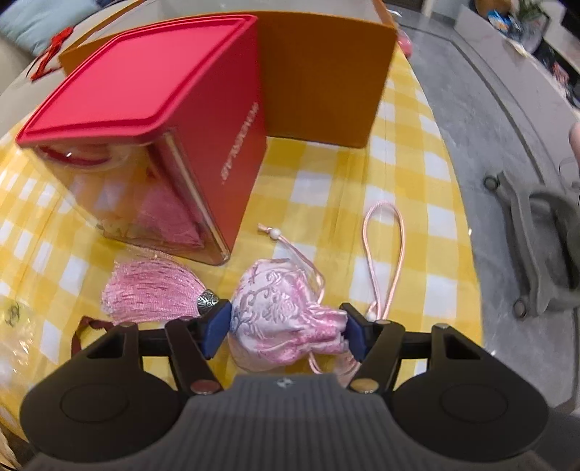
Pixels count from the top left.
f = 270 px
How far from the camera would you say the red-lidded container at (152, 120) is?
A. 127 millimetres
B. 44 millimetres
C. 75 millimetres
C
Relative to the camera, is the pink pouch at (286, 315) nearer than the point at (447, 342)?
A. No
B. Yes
A
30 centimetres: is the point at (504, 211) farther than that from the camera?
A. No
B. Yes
B
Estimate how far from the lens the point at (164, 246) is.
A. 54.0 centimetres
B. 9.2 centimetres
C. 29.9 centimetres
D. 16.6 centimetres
D
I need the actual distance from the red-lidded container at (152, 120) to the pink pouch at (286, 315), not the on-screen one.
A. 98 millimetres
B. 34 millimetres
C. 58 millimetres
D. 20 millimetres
A
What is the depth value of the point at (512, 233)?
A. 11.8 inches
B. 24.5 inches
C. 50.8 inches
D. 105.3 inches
B
